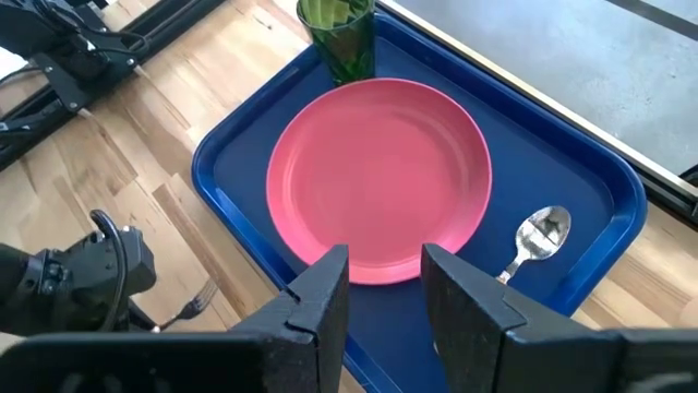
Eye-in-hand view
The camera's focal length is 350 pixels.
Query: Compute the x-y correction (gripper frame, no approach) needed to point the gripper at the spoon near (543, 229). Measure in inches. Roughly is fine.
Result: Aligning the claw with the spoon near (543, 229) in the end effector's frame takes 7in to the right and 4in down.
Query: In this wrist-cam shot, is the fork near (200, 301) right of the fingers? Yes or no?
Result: No.
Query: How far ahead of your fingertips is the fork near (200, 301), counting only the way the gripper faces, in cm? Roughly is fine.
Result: Along where the gripper points, the separation between its tips and the fork near (200, 301) is 25cm.
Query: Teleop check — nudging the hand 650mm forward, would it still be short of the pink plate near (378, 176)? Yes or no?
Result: No.
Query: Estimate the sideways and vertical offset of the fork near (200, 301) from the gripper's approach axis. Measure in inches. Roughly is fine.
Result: Aligning the claw with the fork near (200, 301) in the tool frame takes 8in to the left and 8in down.
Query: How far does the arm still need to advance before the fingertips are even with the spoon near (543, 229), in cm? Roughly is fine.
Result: In the pointing direction, the distance still to close between the jaws and the spoon near (543, 229) is 23cm.
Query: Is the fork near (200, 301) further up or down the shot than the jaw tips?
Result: The fork near (200, 301) is further down in the shot.
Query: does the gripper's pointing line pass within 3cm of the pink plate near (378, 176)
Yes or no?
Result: No.
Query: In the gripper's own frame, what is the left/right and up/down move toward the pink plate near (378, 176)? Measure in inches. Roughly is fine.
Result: The sideways and vertical offset from the gripper's axis to the pink plate near (378, 176) is 1in to the right and 3in down.
